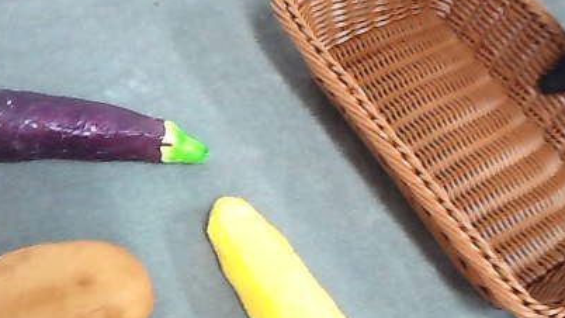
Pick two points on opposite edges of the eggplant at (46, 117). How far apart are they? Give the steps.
Physical size ≈ 3.6 cm
Endpoints: (46, 94), (46, 158)
Apparent size = 158 - 94 = 64 px
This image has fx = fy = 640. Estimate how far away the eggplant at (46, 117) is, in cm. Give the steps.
Distance from the camera = focal length * physical size / apparent size = 640 * 3.6 / 64 = 36.0 cm
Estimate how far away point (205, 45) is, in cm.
46.8
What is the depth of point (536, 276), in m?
0.432
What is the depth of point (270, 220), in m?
0.411
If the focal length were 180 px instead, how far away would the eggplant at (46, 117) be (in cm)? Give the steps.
Distance from the camera = focal length * physical size / apparent size = 180 * 3.6 / 64 = 10.1 cm
